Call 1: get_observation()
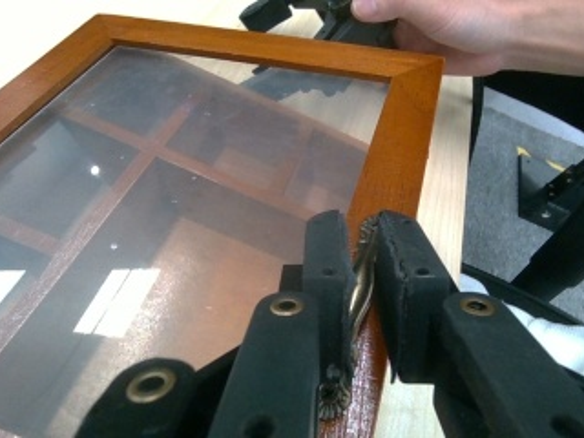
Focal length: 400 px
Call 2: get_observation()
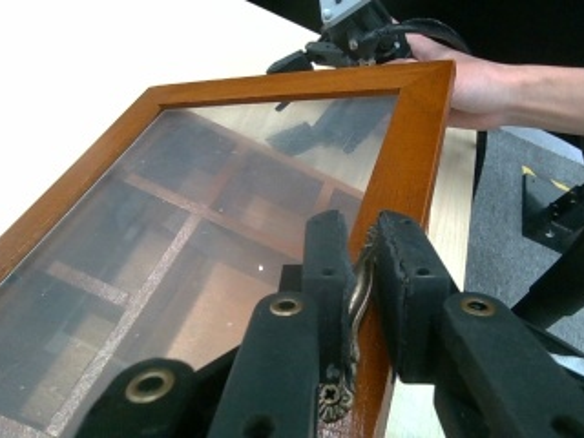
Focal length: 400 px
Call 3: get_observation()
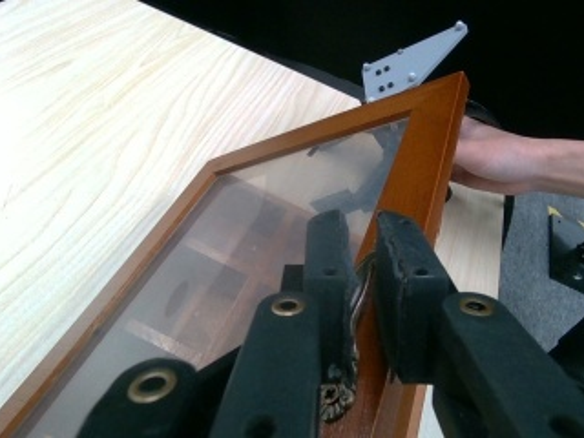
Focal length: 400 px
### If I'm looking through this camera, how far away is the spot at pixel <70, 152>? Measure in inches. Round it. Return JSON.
{"estimate_in": 14}

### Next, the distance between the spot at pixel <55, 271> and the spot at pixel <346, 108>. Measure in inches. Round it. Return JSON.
{"estimate_in": 14}

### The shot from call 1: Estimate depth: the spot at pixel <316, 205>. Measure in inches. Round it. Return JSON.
{"estimate_in": 7}

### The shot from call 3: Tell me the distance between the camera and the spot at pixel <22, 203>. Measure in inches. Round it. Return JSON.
{"estimate_in": 13}

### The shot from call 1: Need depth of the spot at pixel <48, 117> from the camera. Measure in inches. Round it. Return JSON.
{"estimate_in": 8}

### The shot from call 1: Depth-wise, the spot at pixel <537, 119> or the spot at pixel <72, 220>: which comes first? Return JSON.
{"estimate": "spot at pixel <72, 220>"}

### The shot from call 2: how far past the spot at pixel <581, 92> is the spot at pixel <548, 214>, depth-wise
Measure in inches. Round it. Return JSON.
{"estimate_in": 45}

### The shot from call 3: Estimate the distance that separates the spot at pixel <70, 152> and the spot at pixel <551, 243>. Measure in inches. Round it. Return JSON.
{"estimate_in": 65}

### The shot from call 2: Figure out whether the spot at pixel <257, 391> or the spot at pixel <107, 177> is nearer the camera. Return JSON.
{"estimate": "spot at pixel <257, 391>"}

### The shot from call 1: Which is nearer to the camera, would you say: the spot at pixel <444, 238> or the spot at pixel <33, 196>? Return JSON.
{"estimate": "spot at pixel <33, 196>"}

